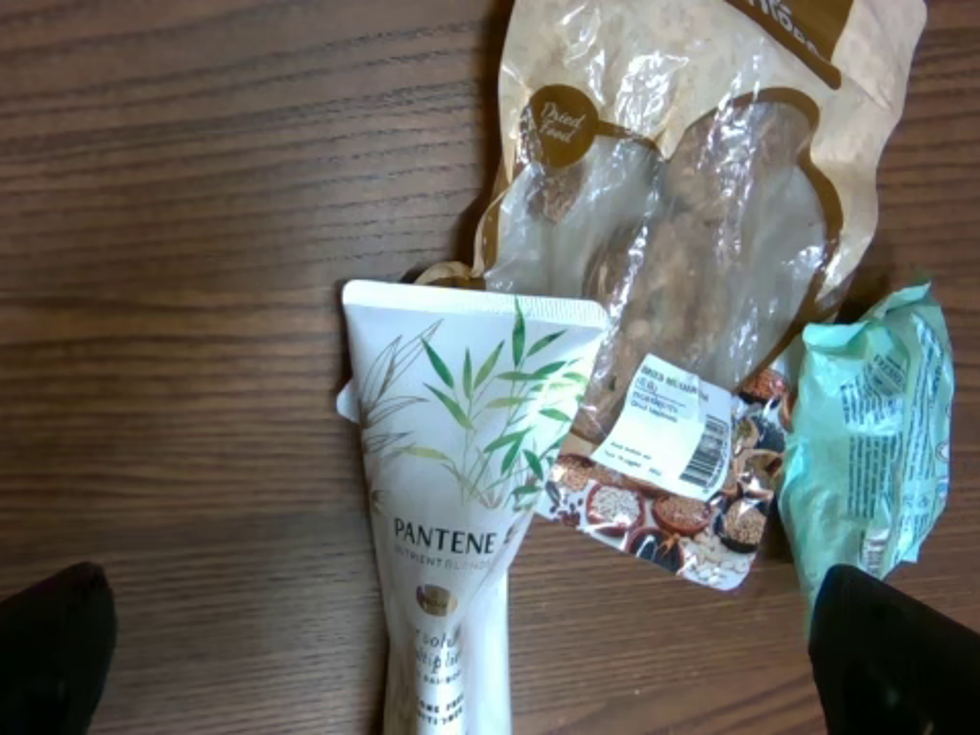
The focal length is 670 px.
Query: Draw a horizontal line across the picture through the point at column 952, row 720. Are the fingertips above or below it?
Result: above
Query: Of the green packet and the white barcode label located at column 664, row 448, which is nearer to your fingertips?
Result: white barcode label
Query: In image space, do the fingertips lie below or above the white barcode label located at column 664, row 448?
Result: below
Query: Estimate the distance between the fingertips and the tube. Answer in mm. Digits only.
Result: 111
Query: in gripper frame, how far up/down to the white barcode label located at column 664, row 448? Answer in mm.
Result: 48 down
